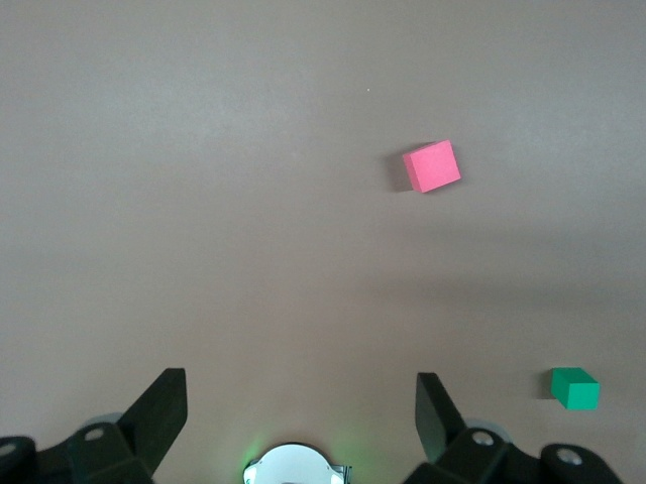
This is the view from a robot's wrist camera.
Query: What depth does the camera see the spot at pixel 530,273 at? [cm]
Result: 65.3 centimetres
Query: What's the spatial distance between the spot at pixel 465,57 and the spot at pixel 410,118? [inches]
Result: 4.7 inches
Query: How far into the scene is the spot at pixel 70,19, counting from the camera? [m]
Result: 0.584 metres
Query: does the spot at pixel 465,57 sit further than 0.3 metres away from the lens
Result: Yes
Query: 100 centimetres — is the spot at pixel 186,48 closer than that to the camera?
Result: Yes
